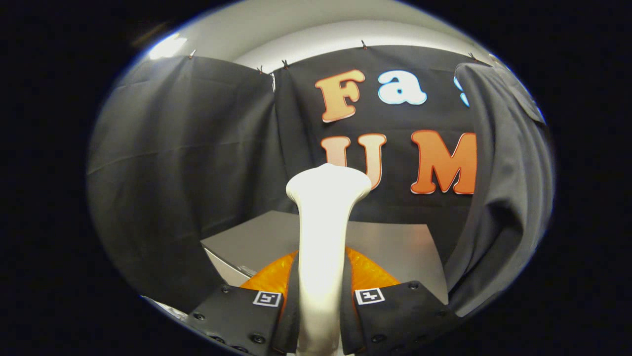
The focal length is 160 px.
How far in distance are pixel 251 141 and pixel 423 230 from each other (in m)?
0.880

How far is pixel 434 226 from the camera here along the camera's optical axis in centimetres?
62.1

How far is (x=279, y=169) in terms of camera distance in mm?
951

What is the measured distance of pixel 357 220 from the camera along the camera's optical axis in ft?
2.730

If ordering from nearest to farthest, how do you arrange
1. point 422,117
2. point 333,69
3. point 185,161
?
point 185,161 → point 422,117 → point 333,69

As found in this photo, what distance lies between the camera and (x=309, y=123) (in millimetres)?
901

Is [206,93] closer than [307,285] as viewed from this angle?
No

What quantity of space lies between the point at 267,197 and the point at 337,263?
83.4 centimetres

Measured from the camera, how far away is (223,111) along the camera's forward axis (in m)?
0.636

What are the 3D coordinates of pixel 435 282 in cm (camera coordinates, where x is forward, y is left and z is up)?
(16.1, -18.6, -18.1)

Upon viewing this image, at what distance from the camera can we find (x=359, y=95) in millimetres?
718

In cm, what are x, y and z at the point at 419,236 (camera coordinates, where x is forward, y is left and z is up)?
(31.9, -24.1, -14.3)

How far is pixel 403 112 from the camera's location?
622 millimetres

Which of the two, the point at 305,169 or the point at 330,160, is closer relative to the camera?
the point at 330,160

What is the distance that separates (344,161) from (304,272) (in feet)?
2.550

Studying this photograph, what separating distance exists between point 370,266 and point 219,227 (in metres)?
0.722

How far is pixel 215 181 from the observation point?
61.3cm
